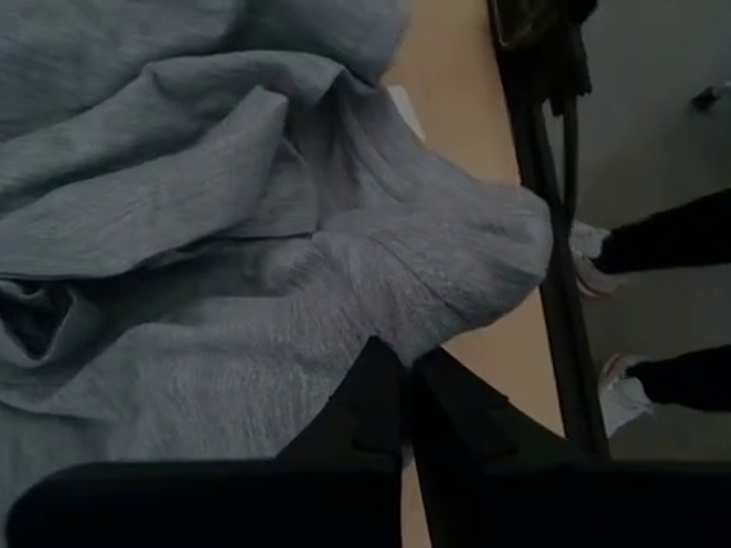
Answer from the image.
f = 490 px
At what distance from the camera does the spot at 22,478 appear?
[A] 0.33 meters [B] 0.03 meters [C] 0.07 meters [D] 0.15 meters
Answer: D
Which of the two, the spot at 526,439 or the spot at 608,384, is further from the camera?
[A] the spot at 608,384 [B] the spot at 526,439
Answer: A
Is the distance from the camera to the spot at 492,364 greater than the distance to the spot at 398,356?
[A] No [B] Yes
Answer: B
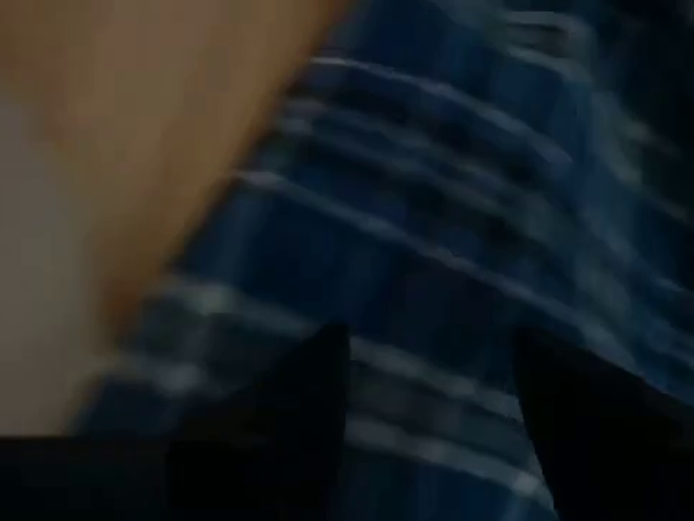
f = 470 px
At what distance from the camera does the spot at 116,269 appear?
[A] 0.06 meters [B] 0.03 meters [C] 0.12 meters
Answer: C
